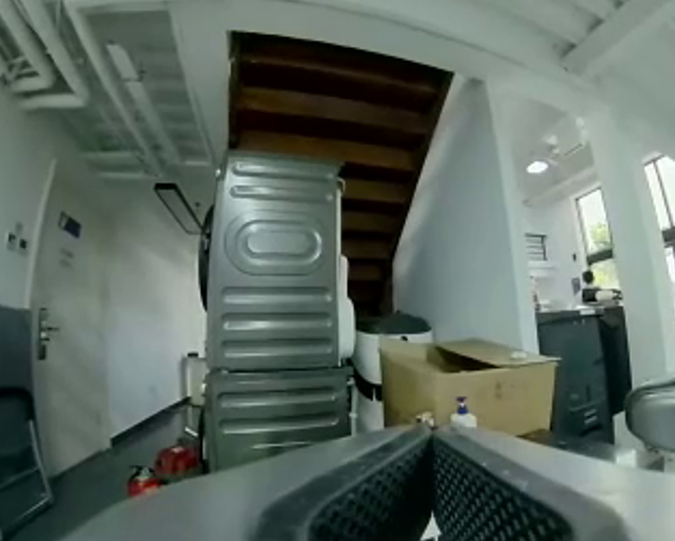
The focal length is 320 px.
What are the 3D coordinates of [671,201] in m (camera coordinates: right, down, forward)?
(6.629, -1.479, 4.315)

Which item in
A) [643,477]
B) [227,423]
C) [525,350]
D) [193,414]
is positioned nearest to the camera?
[643,477]

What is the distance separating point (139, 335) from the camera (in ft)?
10.979

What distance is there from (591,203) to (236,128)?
623.5 cm

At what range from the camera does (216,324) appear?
1.137m

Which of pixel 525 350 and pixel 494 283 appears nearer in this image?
pixel 525 350

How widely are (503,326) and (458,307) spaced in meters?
0.422

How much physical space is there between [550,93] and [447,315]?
5.026 ft

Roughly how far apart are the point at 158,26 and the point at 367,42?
119.3cm

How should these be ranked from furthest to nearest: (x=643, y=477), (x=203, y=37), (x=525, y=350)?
(x=203, y=37), (x=525, y=350), (x=643, y=477)

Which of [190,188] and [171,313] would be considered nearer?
[190,188]

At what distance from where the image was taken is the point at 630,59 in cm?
132.0

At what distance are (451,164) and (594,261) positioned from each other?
5.222 metres

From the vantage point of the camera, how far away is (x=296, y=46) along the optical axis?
5.336ft

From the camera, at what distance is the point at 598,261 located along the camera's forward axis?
494.2 centimetres

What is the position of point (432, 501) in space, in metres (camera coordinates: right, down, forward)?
(0.029, 0.080, 0.095)

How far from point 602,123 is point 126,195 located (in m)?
3.979

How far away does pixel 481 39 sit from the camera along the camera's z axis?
131.1cm

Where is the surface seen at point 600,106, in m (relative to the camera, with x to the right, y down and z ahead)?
(1.614, -1.087, 1.500)

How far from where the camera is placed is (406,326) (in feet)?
6.194

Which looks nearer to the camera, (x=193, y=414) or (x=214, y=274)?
(x=214, y=274)

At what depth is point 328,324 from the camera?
47.32 inches

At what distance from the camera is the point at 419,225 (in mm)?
2376
